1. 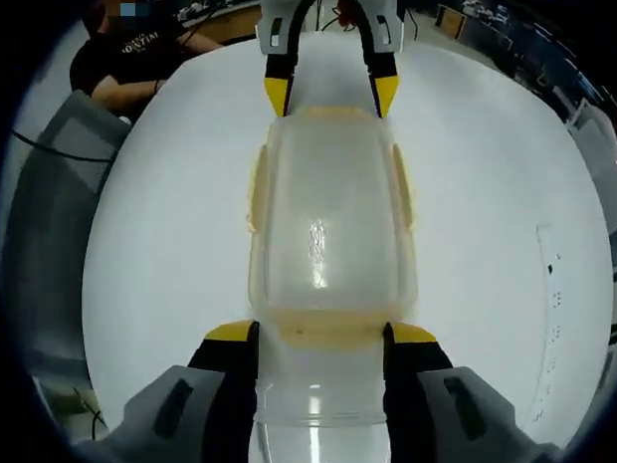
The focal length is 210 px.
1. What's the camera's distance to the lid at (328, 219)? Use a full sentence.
The estimated depth of the lid at (328, 219) from the camera is 13.7cm.
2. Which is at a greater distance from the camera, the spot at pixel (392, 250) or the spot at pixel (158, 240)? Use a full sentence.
As for the spot at pixel (392, 250) and the spot at pixel (158, 240), the farther away is the spot at pixel (158, 240).
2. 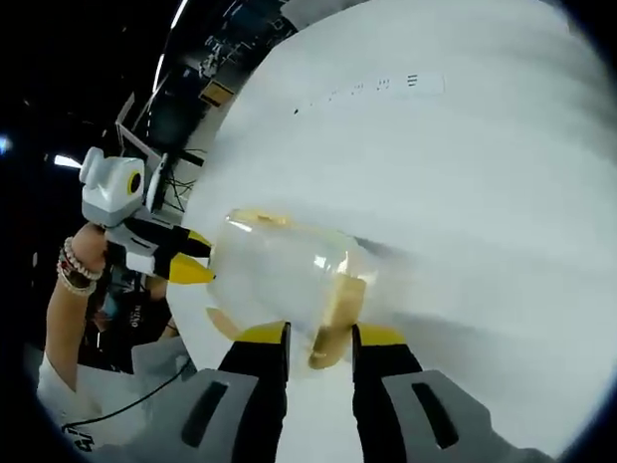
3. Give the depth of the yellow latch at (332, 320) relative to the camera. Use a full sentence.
Seen from the camera, the yellow latch at (332, 320) lies at a depth of 11.2cm.
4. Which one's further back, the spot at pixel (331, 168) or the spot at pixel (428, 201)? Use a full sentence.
When the spot at pixel (331, 168) and the spot at pixel (428, 201) are compared by camera distance, the farther is the spot at pixel (331, 168).
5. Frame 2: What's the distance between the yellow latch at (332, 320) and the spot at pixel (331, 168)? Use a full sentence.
A string stretched from the yellow latch at (332, 320) to the spot at pixel (331, 168) would measure 18.4cm.
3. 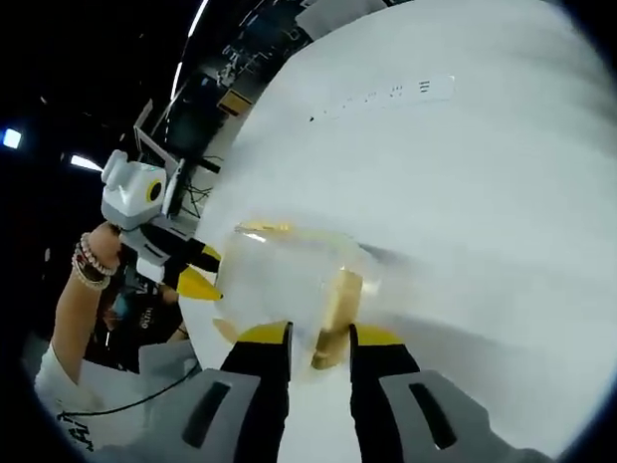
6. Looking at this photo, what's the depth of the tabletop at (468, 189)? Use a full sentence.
In this image, the depth of the tabletop at (468, 189) is roughly 13.7cm.
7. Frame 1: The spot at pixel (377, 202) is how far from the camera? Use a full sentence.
The spot at pixel (377, 202) appears at a camera distance of 13.9cm.
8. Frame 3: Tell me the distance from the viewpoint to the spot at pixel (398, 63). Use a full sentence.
The distance between the lens and the spot at pixel (398, 63) is 24.0cm.
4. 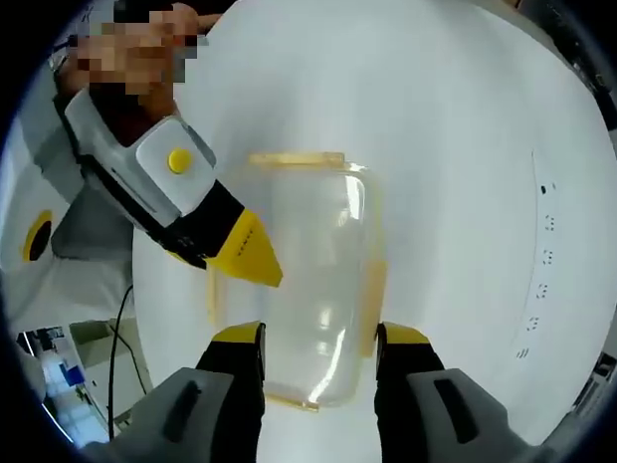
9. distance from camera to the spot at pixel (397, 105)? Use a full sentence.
The spot at pixel (397, 105) has a depth from the camera of 18.0cm.
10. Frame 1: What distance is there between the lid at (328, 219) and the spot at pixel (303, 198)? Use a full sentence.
As the crow flies, the lid at (328, 219) to the spot at pixel (303, 198) is 2.4cm.
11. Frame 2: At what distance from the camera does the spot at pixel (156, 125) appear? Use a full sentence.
The spot at pixel (156, 125) appears at a camera distance of 398.5cm.
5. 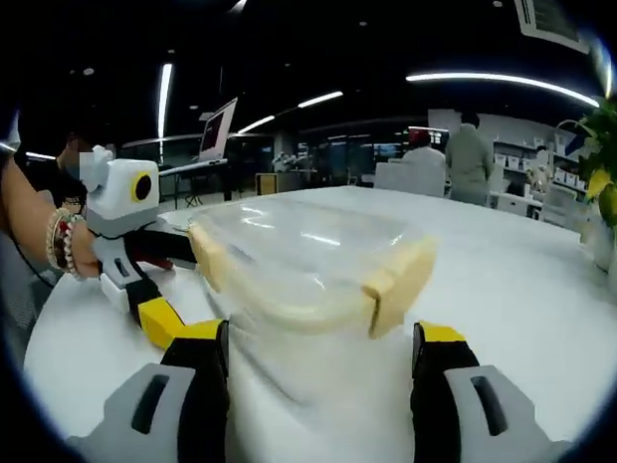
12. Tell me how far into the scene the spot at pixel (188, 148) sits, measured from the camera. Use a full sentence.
From the lens, the spot at pixel (188, 148) is about 496.7cm away.
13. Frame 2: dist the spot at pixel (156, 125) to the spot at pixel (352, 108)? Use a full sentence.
The segment joining the spot at pixel (156, 125) and the spot at pixel (352, 108) has a length of 615.4cm.
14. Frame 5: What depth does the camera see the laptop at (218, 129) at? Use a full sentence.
From where the picture was taken, the laptop at (218, 129) is about 73.0cm away.
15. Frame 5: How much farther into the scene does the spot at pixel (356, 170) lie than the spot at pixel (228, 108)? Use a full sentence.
The spot at pixel (356, 170) sits deeper in the scene than the spot at pixel (228, 108), by 446.8cm.
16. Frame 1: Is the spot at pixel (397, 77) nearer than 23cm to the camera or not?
Yes
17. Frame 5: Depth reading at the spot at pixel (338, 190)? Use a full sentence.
Seen from the camera, the spot at pixel (338, 190) lies at a depth of 93.2cm.
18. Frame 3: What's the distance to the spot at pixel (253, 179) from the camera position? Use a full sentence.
Measured from the camera, the spot at pixel (253, 179) is 44.5cm away.
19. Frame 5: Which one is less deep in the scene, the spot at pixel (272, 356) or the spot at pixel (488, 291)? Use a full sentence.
Of the spot at pixel (488, 291) and the spot at pixel (272, 356), the one nearer the lens is the spot at pixel (272, 356).
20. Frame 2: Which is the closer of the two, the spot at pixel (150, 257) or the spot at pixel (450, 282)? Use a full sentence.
Out of the spot at pixel (150, 257) and the spot at pixel (450, 282), closest to the camera is the spot at pixel (450, 282).
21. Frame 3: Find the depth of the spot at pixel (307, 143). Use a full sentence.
The distance between the lens and the spot at pixel (307, 143) is 33.5cm.
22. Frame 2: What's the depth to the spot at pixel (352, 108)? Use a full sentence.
The depth at the spot at pixel (352, 108) is 25.1cm.
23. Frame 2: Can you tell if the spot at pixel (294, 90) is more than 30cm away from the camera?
Yes
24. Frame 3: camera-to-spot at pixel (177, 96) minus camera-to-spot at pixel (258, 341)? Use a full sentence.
The additional distance from the camera to the spot at pixel (177, 96), beyond the spot at pixel (258, 341), is 386.7cm.
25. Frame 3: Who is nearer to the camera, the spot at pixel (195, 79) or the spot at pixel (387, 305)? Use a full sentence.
Measured from the camera, the closer of the spot at pixel (195, 79) and the spot at pixel (387, 305) is the spot at pixel (387, 305).
